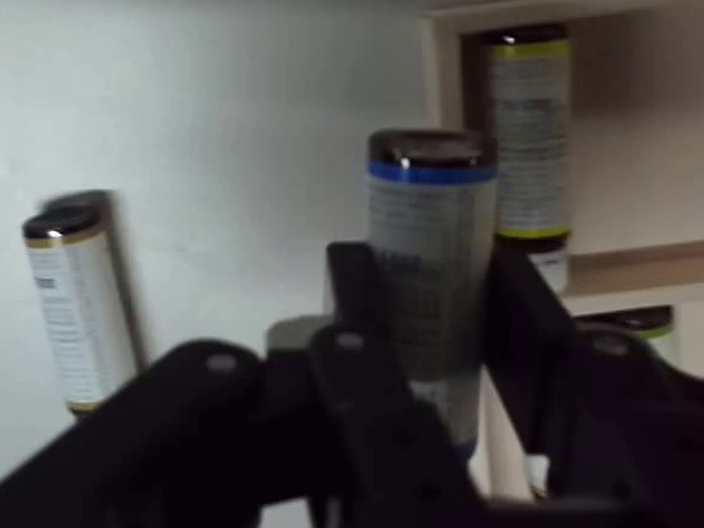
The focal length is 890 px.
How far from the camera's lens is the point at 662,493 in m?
0.095

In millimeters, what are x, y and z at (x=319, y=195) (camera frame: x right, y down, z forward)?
(-11, -22, 279)

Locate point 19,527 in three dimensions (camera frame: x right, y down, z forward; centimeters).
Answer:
(-3.3, 2.6, 8.8)

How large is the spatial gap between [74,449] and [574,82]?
0.214 m

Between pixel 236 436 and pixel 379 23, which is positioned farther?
pixel 379 23

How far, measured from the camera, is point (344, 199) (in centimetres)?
28.0

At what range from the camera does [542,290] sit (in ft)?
0.503

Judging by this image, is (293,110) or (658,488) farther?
(293,110)

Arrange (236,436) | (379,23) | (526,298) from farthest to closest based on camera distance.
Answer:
1. (379,23)
2. (526,298)
3. (236,436)

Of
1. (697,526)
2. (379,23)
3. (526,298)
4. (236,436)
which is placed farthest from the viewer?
(379,23)

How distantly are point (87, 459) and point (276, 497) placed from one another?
0.034 meters

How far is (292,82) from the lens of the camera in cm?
26.6

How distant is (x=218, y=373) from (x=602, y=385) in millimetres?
50

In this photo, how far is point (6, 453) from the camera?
0.977 feet

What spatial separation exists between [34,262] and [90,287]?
18mm

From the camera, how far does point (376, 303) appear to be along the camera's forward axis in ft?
0.476

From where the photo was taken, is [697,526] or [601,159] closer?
[697,526]

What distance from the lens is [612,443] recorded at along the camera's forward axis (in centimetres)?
10.7

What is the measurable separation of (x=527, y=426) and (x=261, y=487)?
4.7 centimetres

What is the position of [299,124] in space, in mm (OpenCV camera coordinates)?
(-16, -43, 271)

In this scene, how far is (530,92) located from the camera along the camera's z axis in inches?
10.13

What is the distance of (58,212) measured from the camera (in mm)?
265

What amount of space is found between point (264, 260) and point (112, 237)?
0.049 meters
